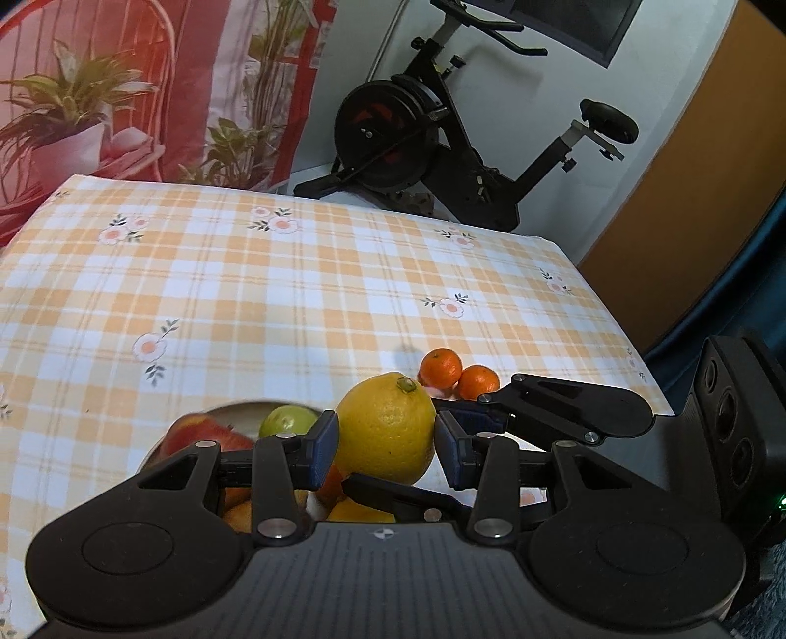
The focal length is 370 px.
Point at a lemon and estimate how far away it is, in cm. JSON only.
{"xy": [386, 416], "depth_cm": 14.8}
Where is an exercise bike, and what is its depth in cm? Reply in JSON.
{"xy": [388, 123], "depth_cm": 123.3}
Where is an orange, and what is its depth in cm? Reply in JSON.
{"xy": [479, 380], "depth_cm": 31.8}
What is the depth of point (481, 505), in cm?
6.6
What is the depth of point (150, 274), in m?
0.31
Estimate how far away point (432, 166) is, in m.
1.29
